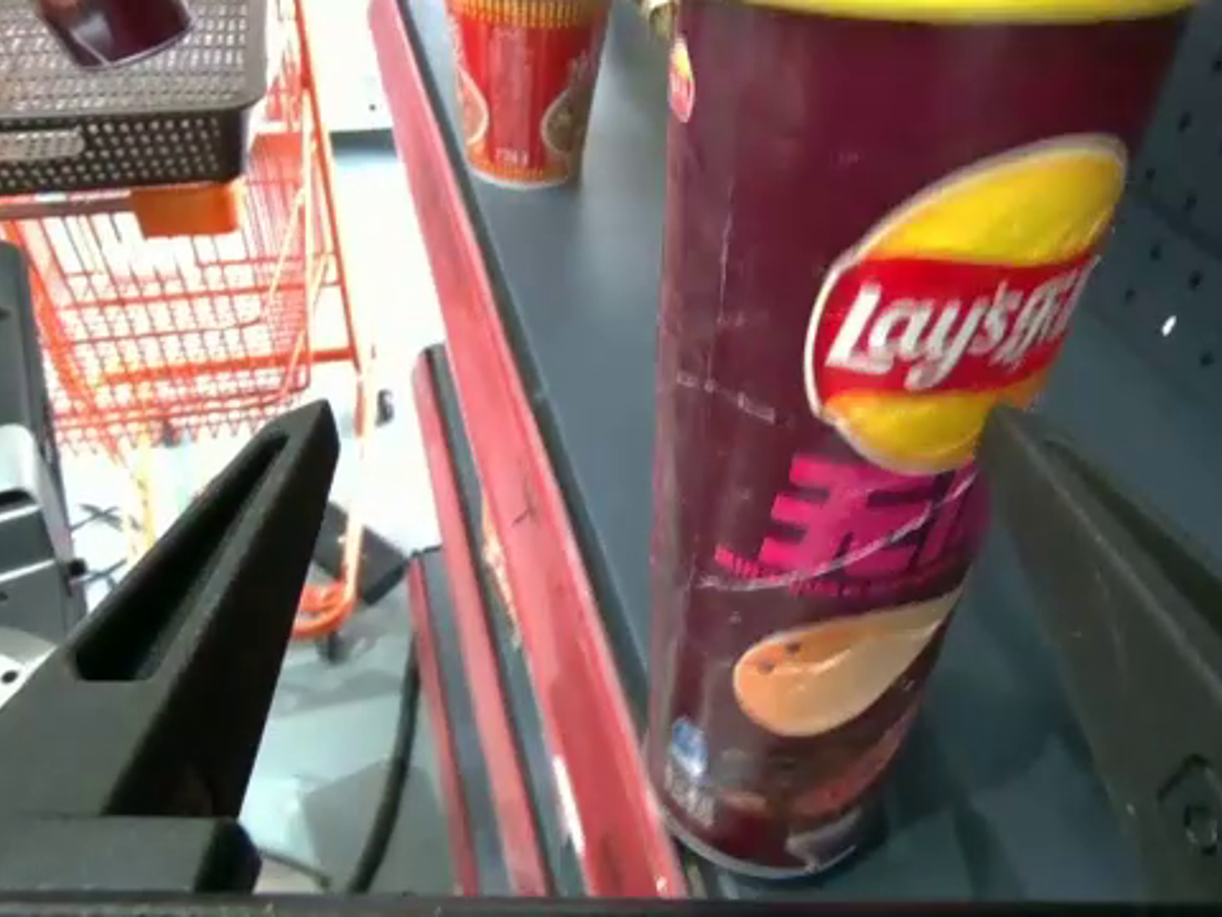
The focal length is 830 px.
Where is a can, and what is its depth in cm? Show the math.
Location: (523, 39)
Endpoints: (459, 94), (591, 94)
Size in the image = 591 - 459 = 132 px
Actual size ~ 6.8 cm
Distance = focal length * actual size / size in the image = 830 * 6.8 / 132 = 42.8 cm
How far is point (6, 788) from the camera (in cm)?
6.6
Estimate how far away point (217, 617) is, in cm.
8.4
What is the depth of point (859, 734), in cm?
18.3
